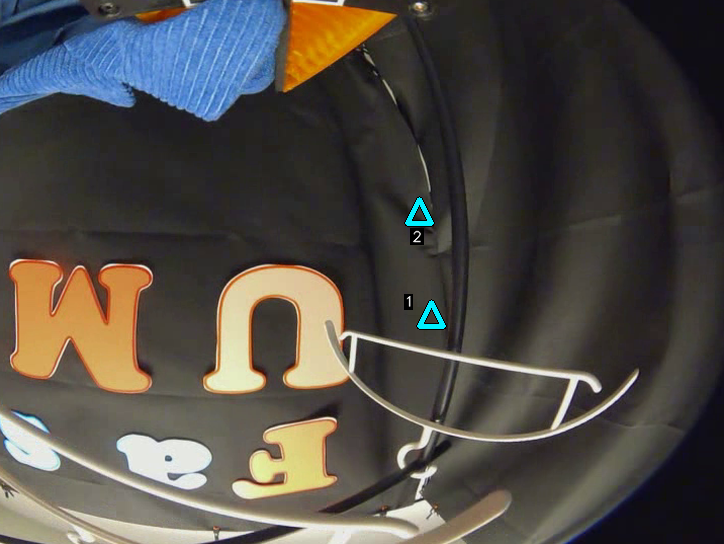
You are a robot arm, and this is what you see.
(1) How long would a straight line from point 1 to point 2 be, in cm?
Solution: 28.6 cm.
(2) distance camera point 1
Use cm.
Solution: 79.8 cm.
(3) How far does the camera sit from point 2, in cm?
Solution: 78.3 cm.
